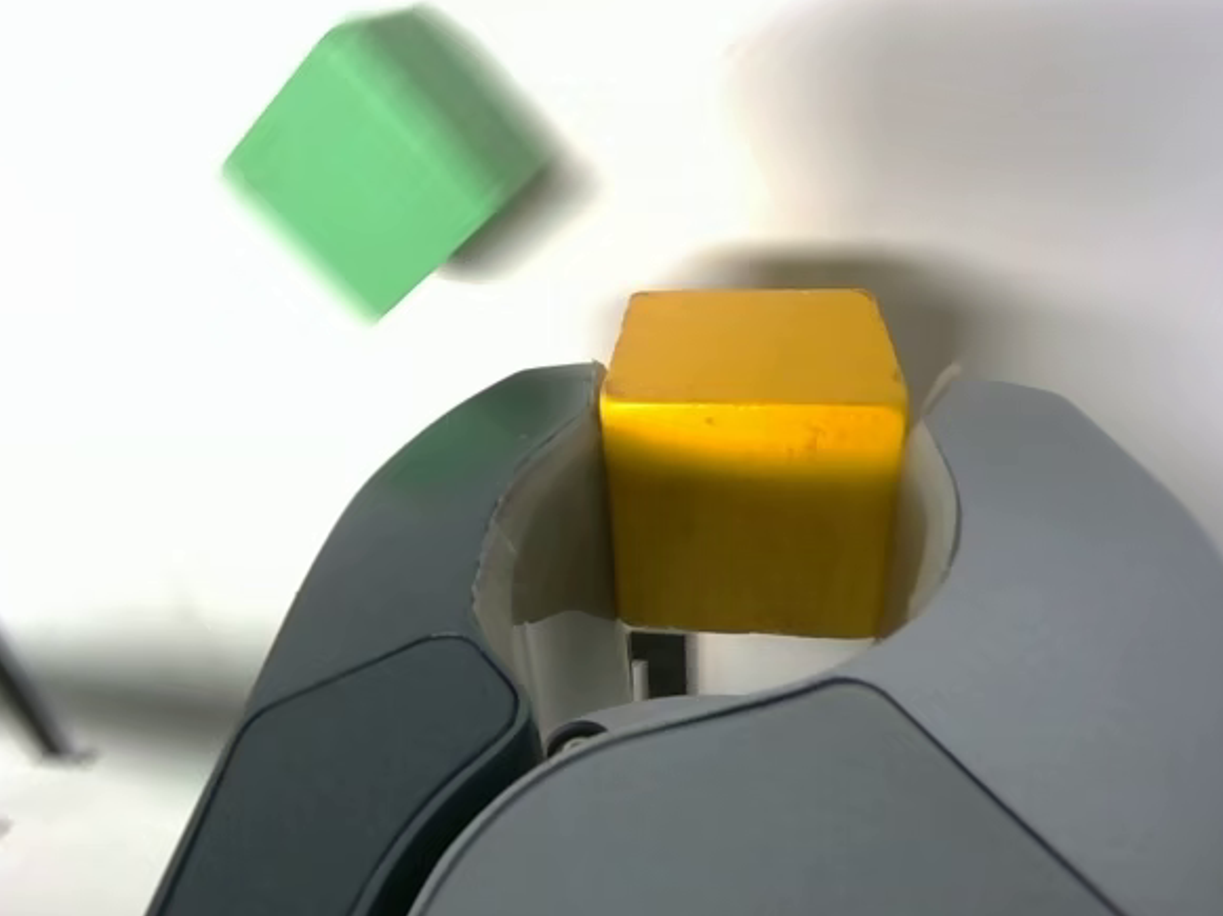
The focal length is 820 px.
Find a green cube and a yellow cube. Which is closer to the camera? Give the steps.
Green cube: pixel (392, 144), depth: about 14.4 cm
Yellow cube: pixel (752, 405), depth: about 10.2 cm
Compare the depths: 10.2 < 14.4
Closer to the camera: yellow cube
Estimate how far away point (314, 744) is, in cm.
6.7
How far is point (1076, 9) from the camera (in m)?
0.148
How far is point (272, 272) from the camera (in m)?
0.208
